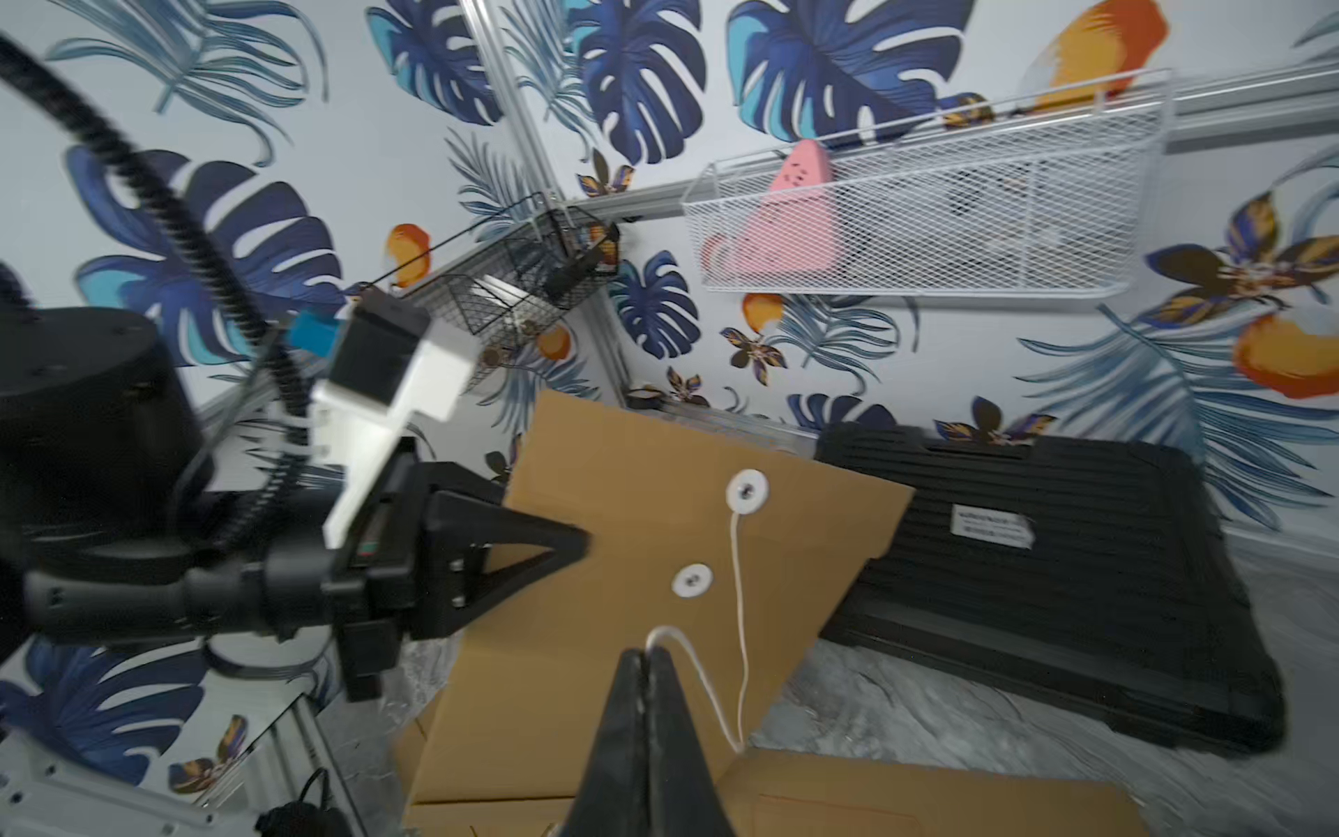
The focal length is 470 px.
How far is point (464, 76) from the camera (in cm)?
72.6
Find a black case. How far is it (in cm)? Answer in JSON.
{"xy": [1104, 623], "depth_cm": 39.4}
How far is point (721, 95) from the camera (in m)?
0.574
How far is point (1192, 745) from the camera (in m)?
0.366
